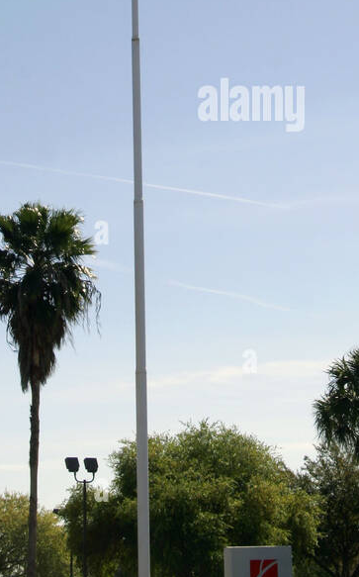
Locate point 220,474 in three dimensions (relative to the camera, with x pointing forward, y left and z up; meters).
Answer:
(54.82, -1.74, -7.77)

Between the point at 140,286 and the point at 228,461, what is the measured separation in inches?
1407

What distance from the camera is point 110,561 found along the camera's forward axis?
55.5 meters

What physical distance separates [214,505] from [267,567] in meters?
24.1

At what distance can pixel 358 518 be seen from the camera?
64018mm

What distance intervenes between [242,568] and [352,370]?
14.7m

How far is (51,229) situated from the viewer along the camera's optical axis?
3903cm

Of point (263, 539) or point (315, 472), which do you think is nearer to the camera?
point (263, 539)

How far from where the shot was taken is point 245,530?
173 feet

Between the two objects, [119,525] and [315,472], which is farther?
[315,472]

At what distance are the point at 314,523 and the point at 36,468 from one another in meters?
21.6

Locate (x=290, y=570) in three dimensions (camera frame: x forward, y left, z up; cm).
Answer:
(2895, -247, -620)

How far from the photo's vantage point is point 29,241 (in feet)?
128

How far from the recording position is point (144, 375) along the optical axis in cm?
2029

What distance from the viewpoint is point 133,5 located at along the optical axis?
20.8 m

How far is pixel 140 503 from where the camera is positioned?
2028 cm

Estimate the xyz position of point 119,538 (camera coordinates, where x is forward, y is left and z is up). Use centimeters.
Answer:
(5441, 245, -1027)

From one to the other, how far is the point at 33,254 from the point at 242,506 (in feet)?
61.0

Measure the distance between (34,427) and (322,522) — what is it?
2915 centimetres

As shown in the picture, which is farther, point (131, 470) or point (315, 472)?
point (315, 472)

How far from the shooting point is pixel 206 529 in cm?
5093
